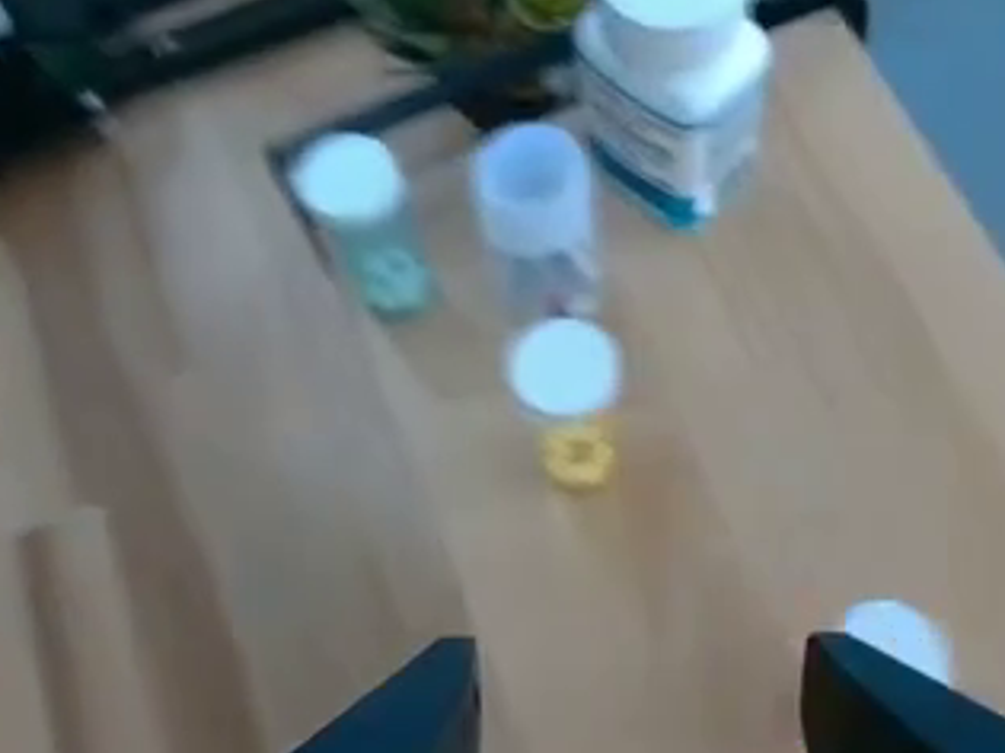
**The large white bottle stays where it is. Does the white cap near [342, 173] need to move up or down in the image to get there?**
up

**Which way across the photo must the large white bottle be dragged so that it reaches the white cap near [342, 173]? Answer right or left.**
left

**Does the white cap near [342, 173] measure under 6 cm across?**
yes

